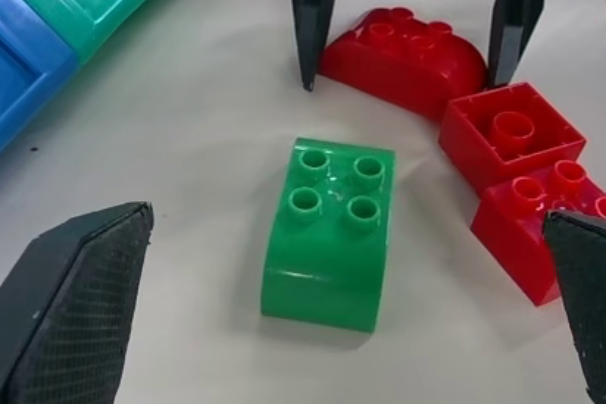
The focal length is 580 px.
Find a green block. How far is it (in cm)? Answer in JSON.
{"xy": [327, 254], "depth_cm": 15.7}
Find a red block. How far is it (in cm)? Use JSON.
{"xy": [399, 59], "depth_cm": 21.8}
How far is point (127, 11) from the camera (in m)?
0.219
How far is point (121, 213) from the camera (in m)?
0.090
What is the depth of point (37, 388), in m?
0.061
